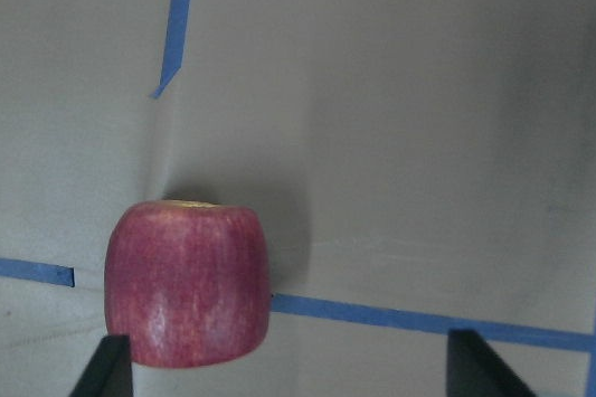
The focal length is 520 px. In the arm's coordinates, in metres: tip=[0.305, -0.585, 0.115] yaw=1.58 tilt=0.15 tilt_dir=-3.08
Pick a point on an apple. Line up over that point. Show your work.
Apple: at (186, 262)
Spot straight below the gripper: (272, 273)
Gap right in the image ≈ -0.038 m
Gap up in the image ≈ 0.016 m
Image right, in the arm's axes = (cos(yaw), sin(yaw)) = (cos(1.58), sin(1.58)) = (-0.009, 1.000)
Image up, in the arm's axes = (-sin(yaw), cos(yaw)) = (-1.000, -0.009)
Move = gap right × image right + gap up × image up = -0.038 × (-0.009, 1.000) + 0.016 × (-1.000, -0.009) = (-0.016, -0.038) m
Target = tip + move = (0.305, -0.585) + (-0.016, -0.038) = (0.289, -0.623) m
Distance to move = √((-0.016)² + (-0.038)²) = 0.041 m
Lined up already (within 0.02 m)? 0.041 ≥ 0.02, so no
